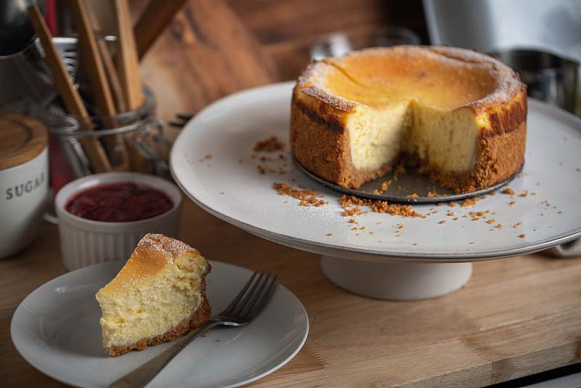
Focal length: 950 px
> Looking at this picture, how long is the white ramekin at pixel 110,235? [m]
0.091
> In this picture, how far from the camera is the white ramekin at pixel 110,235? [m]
0.670
